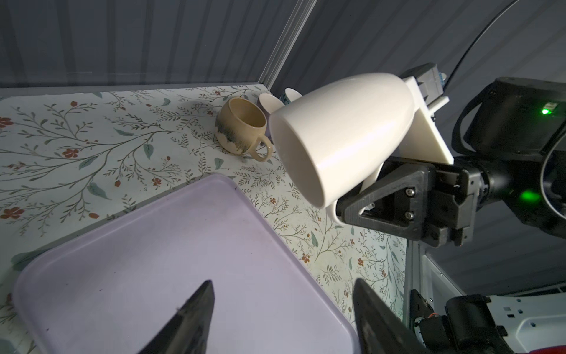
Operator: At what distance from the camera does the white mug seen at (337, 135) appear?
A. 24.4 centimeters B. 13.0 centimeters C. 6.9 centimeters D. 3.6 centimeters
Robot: B
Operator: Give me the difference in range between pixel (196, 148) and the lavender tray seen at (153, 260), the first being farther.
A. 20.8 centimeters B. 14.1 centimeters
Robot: B
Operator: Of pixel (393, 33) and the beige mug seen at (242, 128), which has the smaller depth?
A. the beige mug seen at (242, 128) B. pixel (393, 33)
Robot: A
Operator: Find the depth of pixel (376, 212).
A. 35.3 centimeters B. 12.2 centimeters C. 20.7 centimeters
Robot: C
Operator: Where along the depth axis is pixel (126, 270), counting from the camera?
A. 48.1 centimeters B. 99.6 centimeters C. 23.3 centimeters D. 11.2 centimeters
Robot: C
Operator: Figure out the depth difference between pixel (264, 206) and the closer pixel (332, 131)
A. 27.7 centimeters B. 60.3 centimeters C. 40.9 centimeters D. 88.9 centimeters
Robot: A
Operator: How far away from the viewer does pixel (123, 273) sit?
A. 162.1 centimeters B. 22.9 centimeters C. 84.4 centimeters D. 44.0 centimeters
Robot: B
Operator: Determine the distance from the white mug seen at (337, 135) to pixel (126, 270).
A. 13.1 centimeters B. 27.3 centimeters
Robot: B
